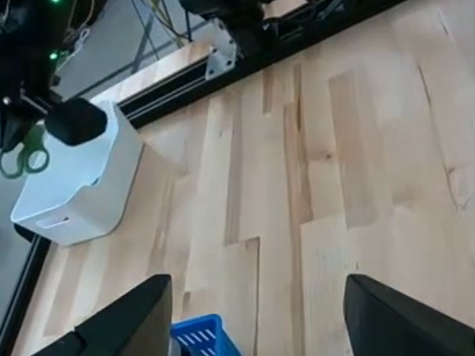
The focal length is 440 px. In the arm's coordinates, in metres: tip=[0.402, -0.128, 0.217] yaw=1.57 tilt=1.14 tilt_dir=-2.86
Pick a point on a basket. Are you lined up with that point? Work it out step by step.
Basket: pixel (199, 333)
Going straight down, the gripper lands: below the image
Offset right in the image ≈ -0.147 m
Offset up in the image ≈ 0.102 m
Image right, in the arm's axes = (cos(yaw), sin(yaw)) = (cos(1.57), sin(1.57)) = (0.001, 1.000)
Image up, in the arm's axes = (-sin(yaw), cos(yaw)) = (-1.000, 0.001)
Move = offset right · image right + offset up · image up = -0.147 · (0.001, 1.000) + 0.102 · (-1.000, 0.001) = (-0.102, -0.147) m
New position = tip + move = (0.402, -0.128) + (-0.102, -0.147) = (0.300, -0.275) m
Length of the move = √((-0.102)² + (-0.147)²) = 0.179 m
Lined up (within 0.02 m)? 0.179 ≥ 0.02, so no
